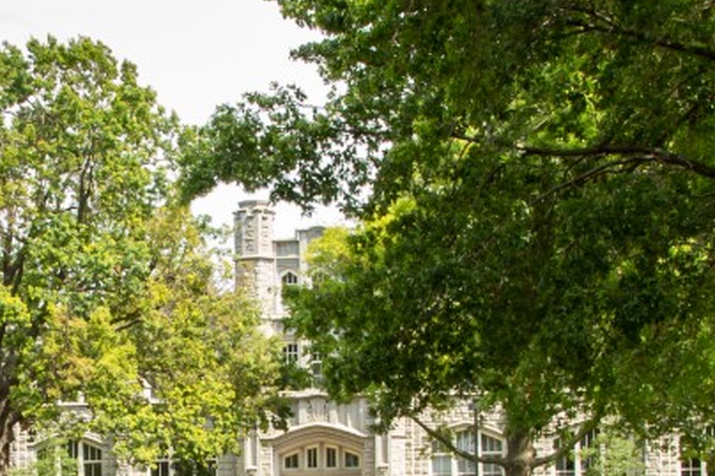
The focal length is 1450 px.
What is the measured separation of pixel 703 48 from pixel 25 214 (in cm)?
2325

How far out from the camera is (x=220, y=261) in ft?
130

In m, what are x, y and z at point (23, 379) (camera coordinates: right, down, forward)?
(-8.07, 3.42, 34.93)

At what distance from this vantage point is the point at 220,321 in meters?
37.9

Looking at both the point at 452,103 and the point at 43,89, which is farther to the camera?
the point at 43,89

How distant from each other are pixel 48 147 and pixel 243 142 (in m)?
14.9

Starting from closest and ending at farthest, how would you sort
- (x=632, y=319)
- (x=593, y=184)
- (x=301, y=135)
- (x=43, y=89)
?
(x=632, y=319), (x=593, y=184), (x=301, y=135), (x=43, y=89)

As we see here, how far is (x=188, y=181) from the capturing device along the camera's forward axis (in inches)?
915

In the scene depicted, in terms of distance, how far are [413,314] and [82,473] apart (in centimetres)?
4118

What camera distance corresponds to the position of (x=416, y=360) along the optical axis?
1702 cm

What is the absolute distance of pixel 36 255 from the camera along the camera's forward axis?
3476 cm

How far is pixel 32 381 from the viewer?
35303mm

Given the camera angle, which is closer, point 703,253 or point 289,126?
point 703,253

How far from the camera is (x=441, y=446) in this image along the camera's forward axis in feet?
153

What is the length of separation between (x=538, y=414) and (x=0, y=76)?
18.2m

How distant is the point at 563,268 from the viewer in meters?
15.3

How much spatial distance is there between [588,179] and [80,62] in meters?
22.2

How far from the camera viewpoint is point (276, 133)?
21.9 m

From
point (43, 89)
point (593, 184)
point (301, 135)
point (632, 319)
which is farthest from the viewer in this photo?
point (43, 89)

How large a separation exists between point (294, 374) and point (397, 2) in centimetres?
1669

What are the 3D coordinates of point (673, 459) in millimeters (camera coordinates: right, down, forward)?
(11095, 7768, 50927)

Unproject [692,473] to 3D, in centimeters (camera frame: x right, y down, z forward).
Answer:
(1184, 831, 5119)

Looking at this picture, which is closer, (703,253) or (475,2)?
(475,2)
